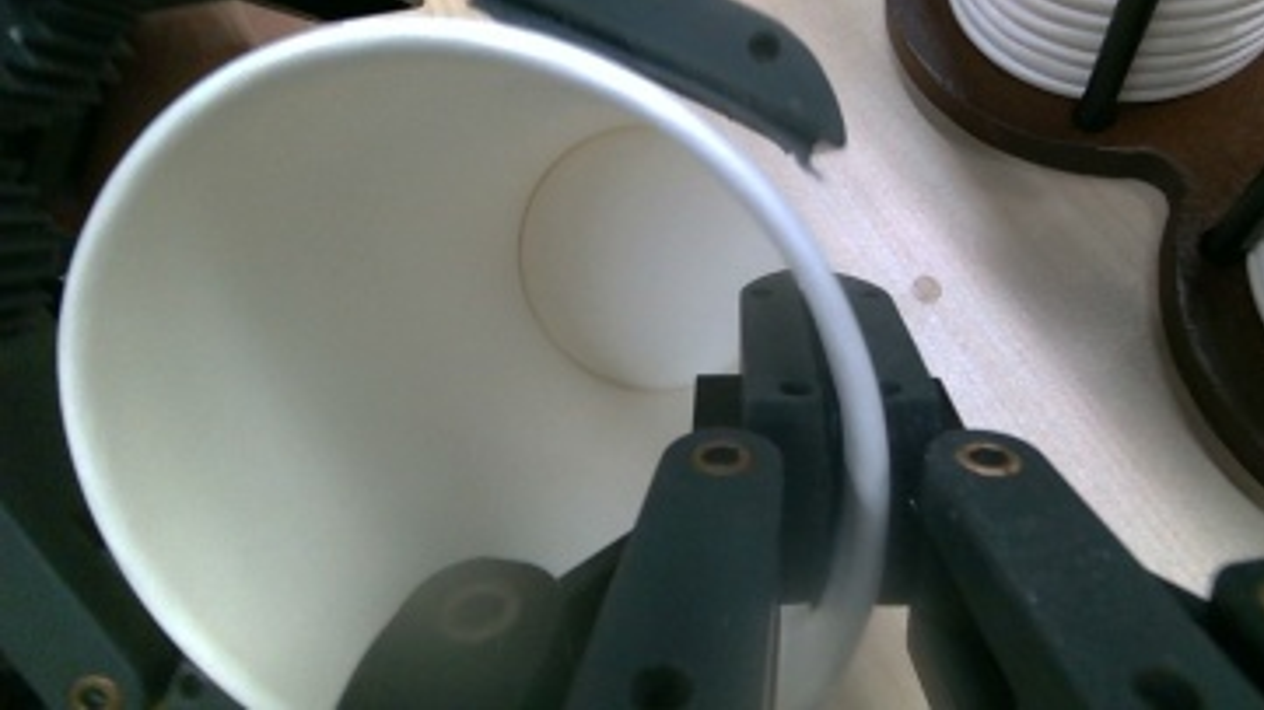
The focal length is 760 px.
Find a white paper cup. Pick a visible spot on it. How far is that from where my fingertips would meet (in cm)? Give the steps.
Where the fingertips would meet: pixel (801, 334), depth ≈ 11.2 cm
White paper cup: pixel (428, 236), depth ≈ 9.8 cm
Forward = object depth - fingertip depth = 9.8 - 11.2 = -1.4 cm
Right of the fingertips ≈ -4.9 cm
Down from the fingertips ≈ -1.3 cm
Total distance = √(forward² + right² + down²) = √((-1.4)² + (-4.9)² + (-1.3)²) = 5.3 cm
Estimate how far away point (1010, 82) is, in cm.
17.2
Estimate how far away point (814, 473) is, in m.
0.068
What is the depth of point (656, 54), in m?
0.078
